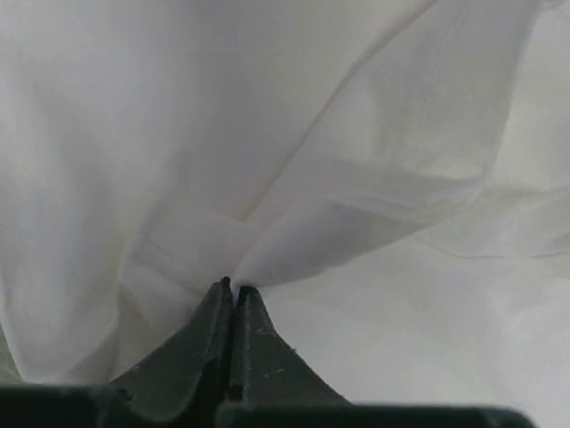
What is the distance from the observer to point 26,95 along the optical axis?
142 mm

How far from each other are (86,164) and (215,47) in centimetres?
5.1

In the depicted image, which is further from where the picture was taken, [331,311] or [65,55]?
[331,311]

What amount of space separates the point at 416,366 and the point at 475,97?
127 millimetres

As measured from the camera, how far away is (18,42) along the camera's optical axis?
13.5 centimetres

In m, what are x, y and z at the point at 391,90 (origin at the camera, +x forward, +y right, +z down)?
(0.171, 0.033, -0.038)

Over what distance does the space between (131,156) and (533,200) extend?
14.5 centimetres

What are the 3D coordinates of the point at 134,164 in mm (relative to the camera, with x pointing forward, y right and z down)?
(163, -46, -15)

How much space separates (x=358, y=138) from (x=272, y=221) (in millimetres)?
40

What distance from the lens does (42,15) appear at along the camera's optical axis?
133 mm

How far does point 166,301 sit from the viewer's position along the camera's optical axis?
17.9cm

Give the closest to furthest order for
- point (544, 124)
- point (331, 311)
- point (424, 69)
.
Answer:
point (424, 69)
point (544, 124)
point (331, 311)

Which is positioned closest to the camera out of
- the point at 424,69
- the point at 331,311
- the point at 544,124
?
the point at 424,69

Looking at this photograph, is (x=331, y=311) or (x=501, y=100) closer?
(x=501, y=100)

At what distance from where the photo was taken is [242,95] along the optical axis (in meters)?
0.161

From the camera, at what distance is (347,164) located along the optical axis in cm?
18.2

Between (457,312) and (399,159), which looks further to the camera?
(457,312)

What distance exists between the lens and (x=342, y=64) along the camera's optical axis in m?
0.165

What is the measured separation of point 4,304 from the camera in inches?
6.71

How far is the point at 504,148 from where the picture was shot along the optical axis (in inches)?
7.57

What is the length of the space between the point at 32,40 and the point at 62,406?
0.128 metres

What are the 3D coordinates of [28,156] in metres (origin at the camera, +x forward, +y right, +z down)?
(0.150, -0.073, -0.016)

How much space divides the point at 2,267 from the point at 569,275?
0.732 ft
